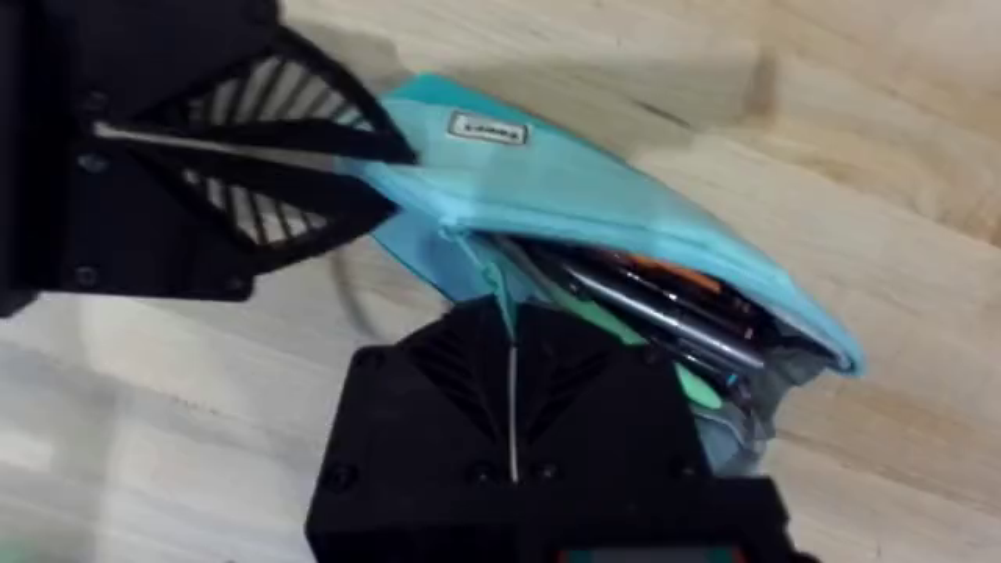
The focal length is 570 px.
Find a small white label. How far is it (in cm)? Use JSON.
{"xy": [480, 132], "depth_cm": 22.7}
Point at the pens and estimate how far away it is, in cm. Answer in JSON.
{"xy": [673, 313], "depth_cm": 24.9}
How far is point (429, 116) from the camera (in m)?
0.228
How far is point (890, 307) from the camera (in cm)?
29.8
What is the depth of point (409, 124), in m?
0.223
